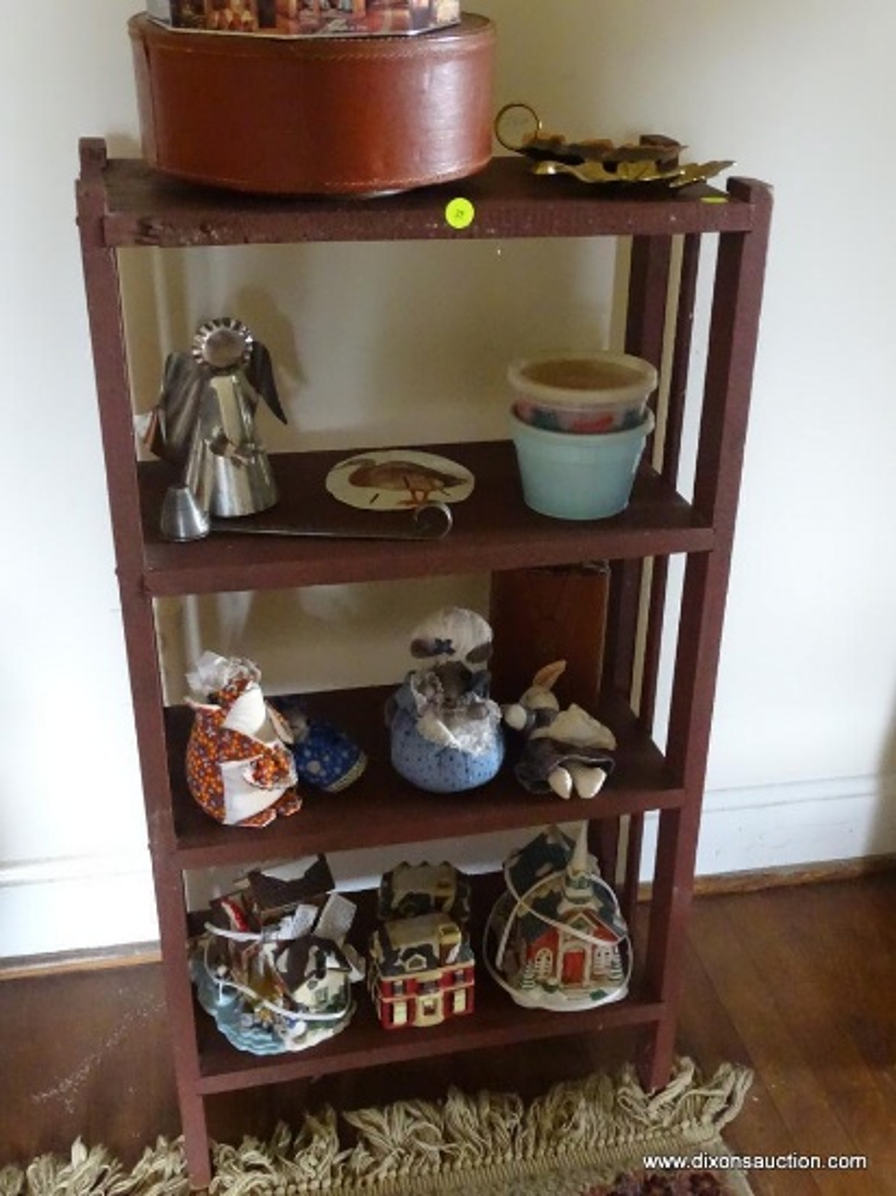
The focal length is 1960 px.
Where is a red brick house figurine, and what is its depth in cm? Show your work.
Location: (557, 927)
Endpoints: (542, 831), (570, 1010)
Apparent size = √((570 - 542)² + (1010 - 831)²) = 181 px
Physical size ≈ 21.7 cm
Distance from the camera = focal length · physical size / apparent size = 1960 · 21.7 / 181 = 235.0 cm
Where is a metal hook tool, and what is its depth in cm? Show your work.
Location: (414, 529)
Endpoints: (209, 529), (451, 525)
Apparent size = √((451 - 209)² + (529 - 525)²) = 242 px
Physical size ≈ 25.0 cm
Distance from the camera = focal length · physical size / apparent size = 1960 · 25.0 / 242 = 202.5 cm
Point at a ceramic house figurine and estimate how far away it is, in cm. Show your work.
Location: (277, 962)
Endpoints: (257, 1053), (318, 860)
Apparent size = √((318 - 257)² + (1053 - 860)²) = 202 px
Physical size ≈ 23.7 cm
Distance from the camera = focal length · physical size / apparent size = 1960 · 23.7 / 202 = 230.0 cm
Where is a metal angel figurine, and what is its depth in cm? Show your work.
Location: (214, 427)
Endpoints: (205, 533), (225, 318)
Apparent size = √((225 - 205)² + (533 - 318)²) = 216 px
Physical size ≈ 22.6 cm
Distance from the camera = focal length · physical size / apparent size = 1960 · 22.6 / 216 = 205.1 cm
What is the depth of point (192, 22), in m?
1.803
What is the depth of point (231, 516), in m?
2.061
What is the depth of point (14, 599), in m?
2.375
